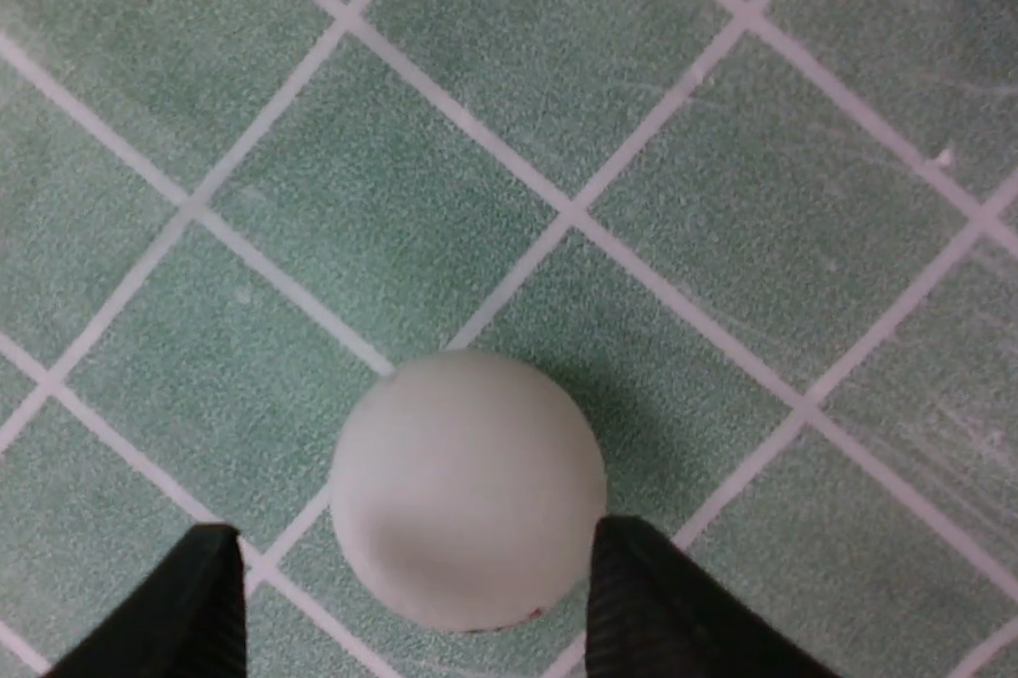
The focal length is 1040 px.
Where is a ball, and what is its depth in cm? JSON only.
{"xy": [470, 466], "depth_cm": 14.9}
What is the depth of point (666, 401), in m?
0.171
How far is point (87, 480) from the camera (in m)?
0.181
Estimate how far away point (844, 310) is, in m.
0.168
